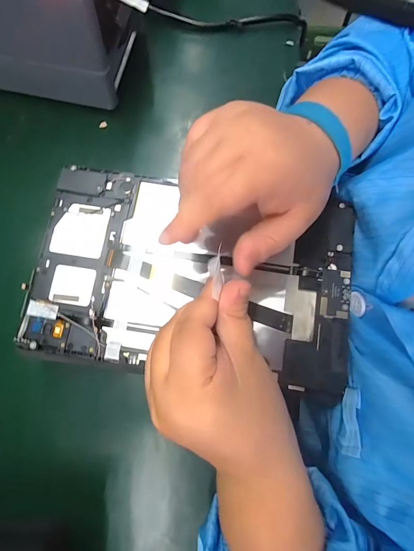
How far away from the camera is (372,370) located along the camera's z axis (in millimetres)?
210

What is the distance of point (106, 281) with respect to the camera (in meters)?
0.249

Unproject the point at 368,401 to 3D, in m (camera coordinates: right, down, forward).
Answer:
(0.100, 0.078, 0.205)

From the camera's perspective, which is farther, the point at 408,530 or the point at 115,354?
the point at 115,354

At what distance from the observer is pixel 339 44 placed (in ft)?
0.844

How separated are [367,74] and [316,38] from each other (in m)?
1.013

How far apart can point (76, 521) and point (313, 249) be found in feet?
0.908

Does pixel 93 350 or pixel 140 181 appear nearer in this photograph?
pixel 93 350

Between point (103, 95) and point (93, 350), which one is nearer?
point (93, 350)

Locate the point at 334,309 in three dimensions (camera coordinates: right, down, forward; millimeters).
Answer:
(93, 25, 242)

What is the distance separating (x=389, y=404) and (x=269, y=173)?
146 mm

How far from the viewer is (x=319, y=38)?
1025 millimetres

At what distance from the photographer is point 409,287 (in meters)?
0.196

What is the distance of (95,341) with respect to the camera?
0.240 m

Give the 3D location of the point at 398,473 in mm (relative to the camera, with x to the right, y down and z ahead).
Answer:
(107, 111, 185)

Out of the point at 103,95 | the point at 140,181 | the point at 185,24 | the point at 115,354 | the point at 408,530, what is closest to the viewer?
the point at 408,530

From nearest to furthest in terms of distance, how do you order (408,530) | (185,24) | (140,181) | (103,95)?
(408,530) → (140,181) → (103,95) → (185,24)

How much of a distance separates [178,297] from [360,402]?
0.463 feet

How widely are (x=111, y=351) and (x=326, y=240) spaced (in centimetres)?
18.0

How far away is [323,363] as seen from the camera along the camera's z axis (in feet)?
0.767

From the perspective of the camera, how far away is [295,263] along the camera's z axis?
25.2 cm

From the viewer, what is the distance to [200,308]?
0.176 metres

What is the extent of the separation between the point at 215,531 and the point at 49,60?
1.276 ft
